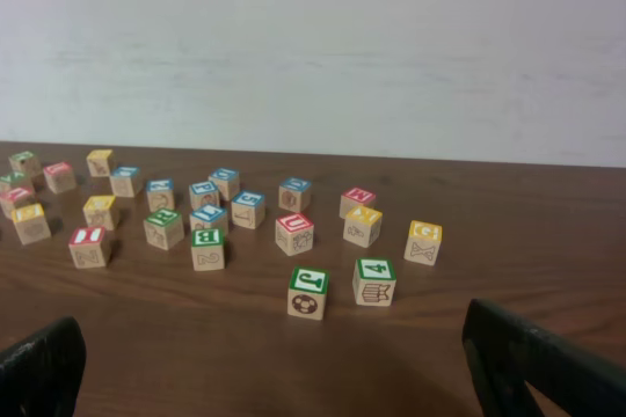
Question: If we cropped this photo down to only its left half, would the yellow-topped cube at (424,232) still be in it?
Answer: No

Question: For a grab at the centre of this view, which way should the robot correct to get the yellow-topped cube at (424,232), right or left?
Answer: Right

